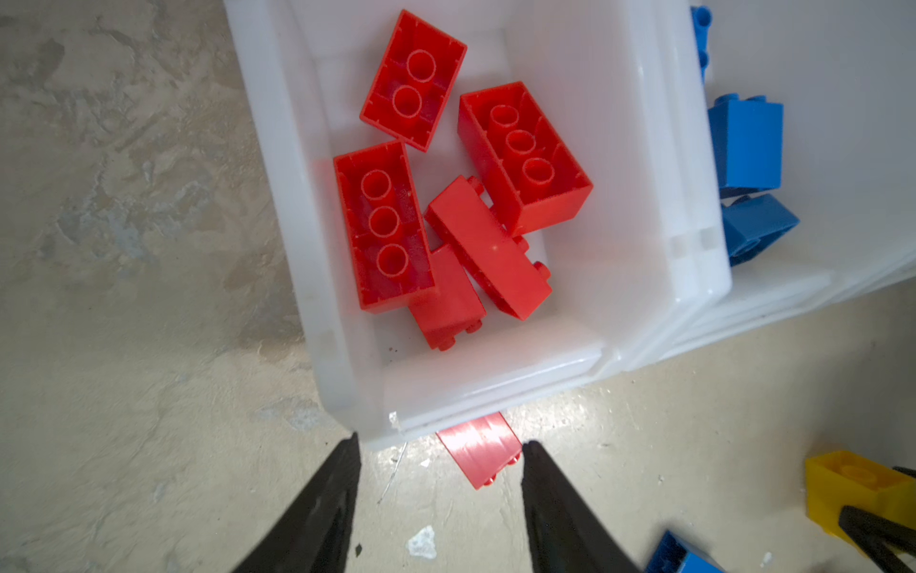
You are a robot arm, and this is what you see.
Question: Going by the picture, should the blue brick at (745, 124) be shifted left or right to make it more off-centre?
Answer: right

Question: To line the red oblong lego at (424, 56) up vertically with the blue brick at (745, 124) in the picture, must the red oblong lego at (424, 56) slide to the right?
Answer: yes

